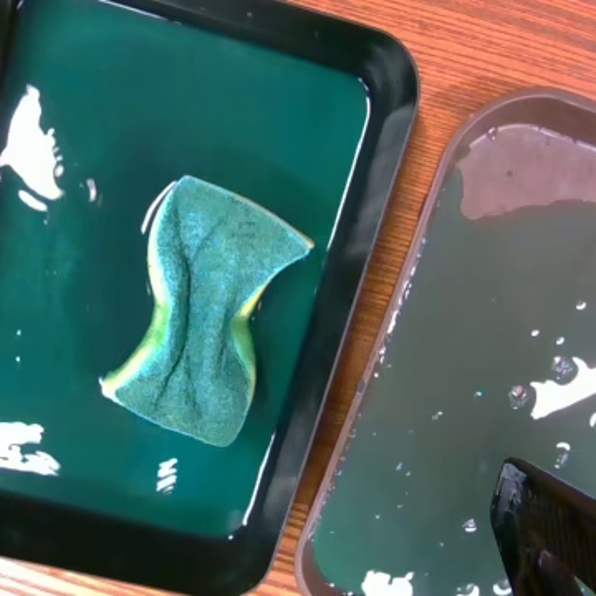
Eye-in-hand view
How far from the camera would you say the green sponge near (222,245) is, in inches? Answer in JSON. -> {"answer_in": 9.3}
How far is the tray near (242,93) from me, looking through this camera, in inches? Answer in JSON. -> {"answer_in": 10.0}
Is the pointing axis of your fingers within 0.9 inches of the tray near (242,93)? Answer in JSON. -> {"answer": false}
